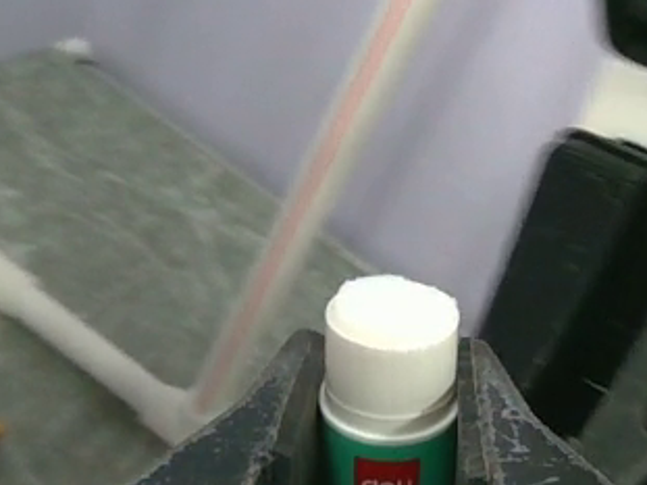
Tell me by how much the spot at <63, 134> is farther from the camera than the glue stick at <387, 471>.
a: 123 cm
b: 78 cm
Answer: b
Find out if the spot at <244, 163> is farther than 70 cm from the camera
a: No
b: Yes
Answer: b
In terms of distance from the camera, by what margin does the spot at <454, 207> exceed the spot at <546, 205>?
a: 71 cm
b: 28 cm
c: 45 cm
Answer: a
camera to the spot at <142, 417> distance pls
a: 129 cm
b: 66 cm
Answer: b
What is the direct line distance between the spot at <440, 123> and the spot at <63, 134>?
a: 10 cm
b: 35 cm
c: 15 cm
d: 23 cm
Answer: b
If I'm looking through this camera, how far away is the spot at <440, 123>?
a: 137 cm
b: 217 cm
c: 87 cm
d: 55 cm
Answer: c
Tell me the distance from the viewpoint to the spot at <394, 192>.
a: 46 cm
b: 92 cm
Answer: b
